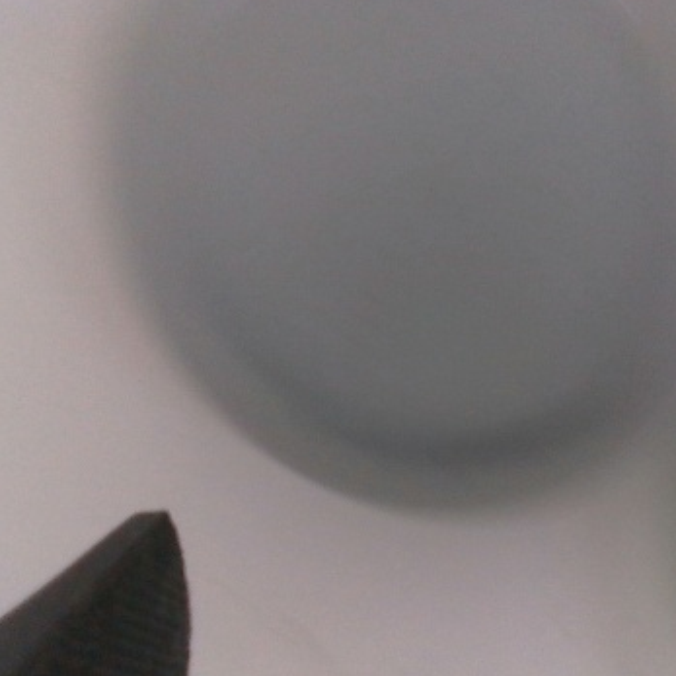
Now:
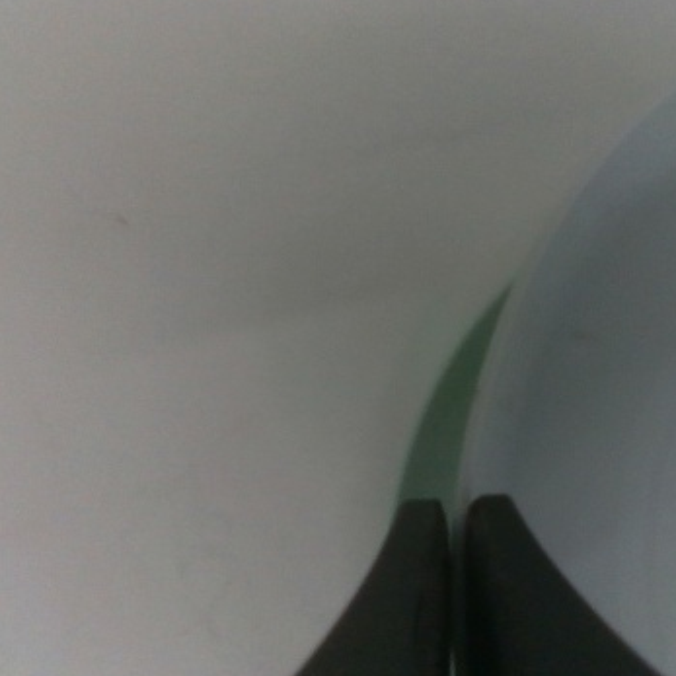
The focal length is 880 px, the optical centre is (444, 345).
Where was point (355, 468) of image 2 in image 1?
[664, 539]
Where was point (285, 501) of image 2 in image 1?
[618, 563]
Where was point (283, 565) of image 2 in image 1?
[622, 608]
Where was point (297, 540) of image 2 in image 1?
[629, 590]
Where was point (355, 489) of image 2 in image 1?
[666, 554]
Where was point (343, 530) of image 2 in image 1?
[660, 583]
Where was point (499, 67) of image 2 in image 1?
out of view
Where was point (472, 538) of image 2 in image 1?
on the gripper
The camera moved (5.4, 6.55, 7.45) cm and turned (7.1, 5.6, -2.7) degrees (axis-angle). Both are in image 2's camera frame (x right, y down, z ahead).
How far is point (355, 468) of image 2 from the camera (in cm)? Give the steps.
Match in image 1: (664, 539)
Lens distortion: small
Without the rotation = (664, 539) rotated by (-7.1, -5.6, 2.7) degrees = (569, 661)
Parallax in x = 569 - 355 = 214 px
Pixels from centre = 569 - 444 = 125 px
Depth = (focal length · move right - pixels from centre · move ahead) / parallax = (880 · 5.4 - 125 · 7.45) / 214 = (4752 - 931.25) / 214 = 3820.75 / 214 = 17.9 cm
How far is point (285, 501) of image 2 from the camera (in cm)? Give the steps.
Match in image 1: (618, 563)
Lens distortion: small
Without the rotation = (618, 563) rotated by (-7.1, -5.6, 2.7) degrees = (522, 685)
Parallax in x = 522 - 285 = 237 px
Pixels from centre = 522 - 444 = 78 px
Depth = (focal length · move right - pixels from centre · move ahead) / parallax = (880 · 5.4 - 78 · 7.45) / 237 = (4752 - 581.1) / 237 = 4170.9 / 237 = 17.6 cm
